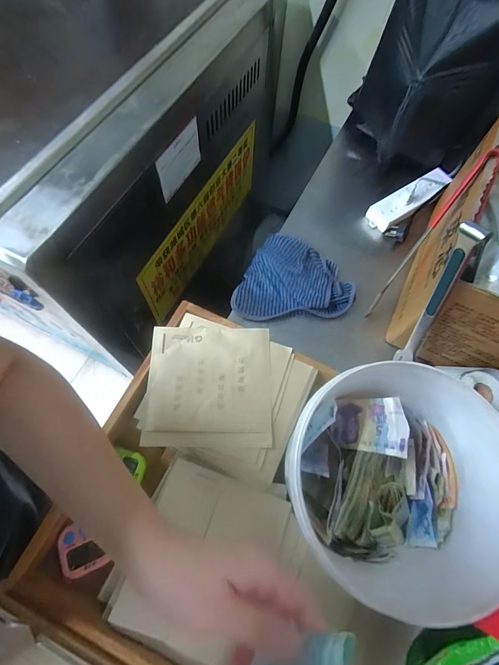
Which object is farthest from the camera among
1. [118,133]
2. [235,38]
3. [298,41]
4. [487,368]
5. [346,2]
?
[298,41]

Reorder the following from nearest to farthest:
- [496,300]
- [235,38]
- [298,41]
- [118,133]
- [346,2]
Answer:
[496,300] < [118,133] < [235,38] < [346,2] < [298,41]

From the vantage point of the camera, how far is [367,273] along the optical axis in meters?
0.698

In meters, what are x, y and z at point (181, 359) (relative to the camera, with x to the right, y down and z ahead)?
(-0.098, 0.039, 0.479)

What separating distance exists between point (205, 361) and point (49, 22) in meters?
0.878

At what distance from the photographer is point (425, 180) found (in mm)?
660

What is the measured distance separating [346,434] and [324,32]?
3.326ft

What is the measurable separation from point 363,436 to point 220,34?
2.622 ft

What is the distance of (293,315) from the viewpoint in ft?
1.908

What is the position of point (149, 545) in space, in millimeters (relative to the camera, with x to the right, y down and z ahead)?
(-69, 147, 230)

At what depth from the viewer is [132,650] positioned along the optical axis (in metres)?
0.359

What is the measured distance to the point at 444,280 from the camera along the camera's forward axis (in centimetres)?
37.4

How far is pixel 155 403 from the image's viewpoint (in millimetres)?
450

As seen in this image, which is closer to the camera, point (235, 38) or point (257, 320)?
point (257, 320)

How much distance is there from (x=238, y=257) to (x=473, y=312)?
123.6 cm

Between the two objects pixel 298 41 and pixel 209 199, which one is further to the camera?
pixel 298 41

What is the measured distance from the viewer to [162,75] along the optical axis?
0.589 meters

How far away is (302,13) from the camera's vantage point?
0.987 meters

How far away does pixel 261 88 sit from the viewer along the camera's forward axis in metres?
0.901

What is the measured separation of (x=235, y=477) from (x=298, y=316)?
0.287m

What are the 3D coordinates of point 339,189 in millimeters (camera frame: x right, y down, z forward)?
(196, -312, 722)

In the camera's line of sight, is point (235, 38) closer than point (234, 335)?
No

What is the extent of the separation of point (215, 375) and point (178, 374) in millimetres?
53
